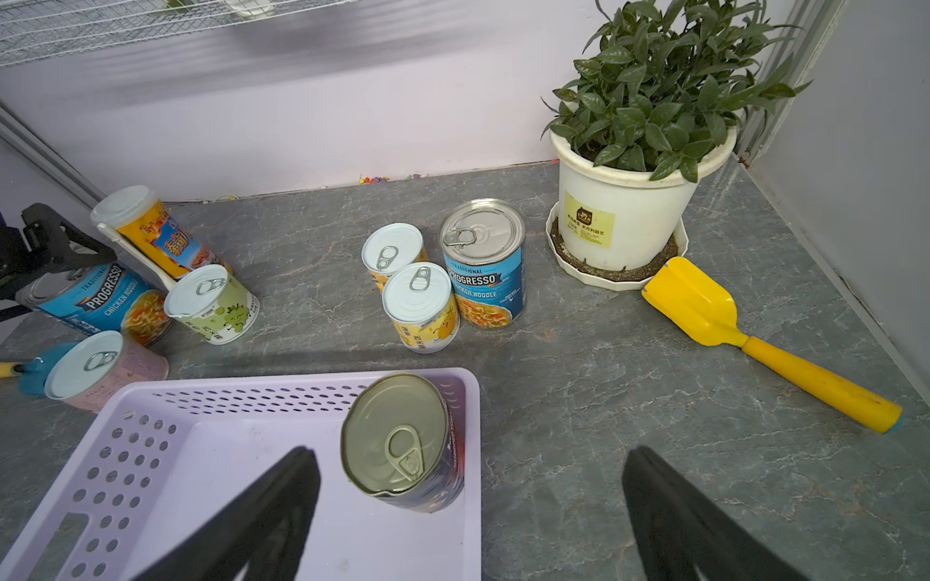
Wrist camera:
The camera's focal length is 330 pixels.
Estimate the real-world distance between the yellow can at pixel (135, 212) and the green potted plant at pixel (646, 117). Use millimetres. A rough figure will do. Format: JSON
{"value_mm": 537}
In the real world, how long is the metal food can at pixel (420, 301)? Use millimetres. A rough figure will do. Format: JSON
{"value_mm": 94}
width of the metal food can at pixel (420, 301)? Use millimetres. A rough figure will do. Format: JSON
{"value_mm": 66}
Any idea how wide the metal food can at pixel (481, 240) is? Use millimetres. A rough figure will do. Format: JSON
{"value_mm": 73}
